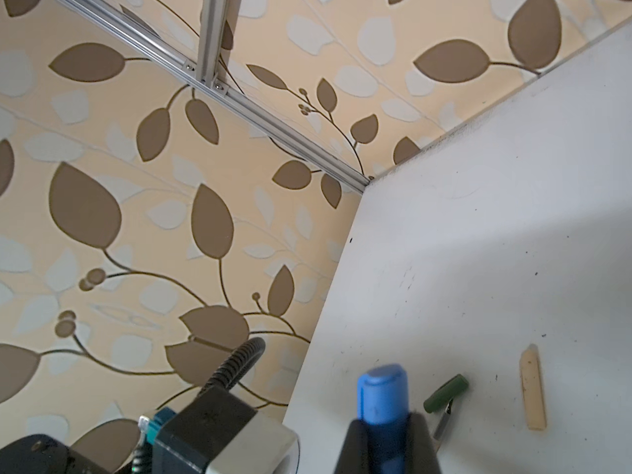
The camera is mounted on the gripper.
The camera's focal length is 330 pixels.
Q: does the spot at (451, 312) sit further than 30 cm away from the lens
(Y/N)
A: Y
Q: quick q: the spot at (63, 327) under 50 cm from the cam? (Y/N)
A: N
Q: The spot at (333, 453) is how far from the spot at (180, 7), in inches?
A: 29.5 in
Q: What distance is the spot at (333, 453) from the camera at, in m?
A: 0.476 m
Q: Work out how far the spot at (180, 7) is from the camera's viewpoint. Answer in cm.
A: 66.7 cm
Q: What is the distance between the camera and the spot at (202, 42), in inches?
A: 26.5 in
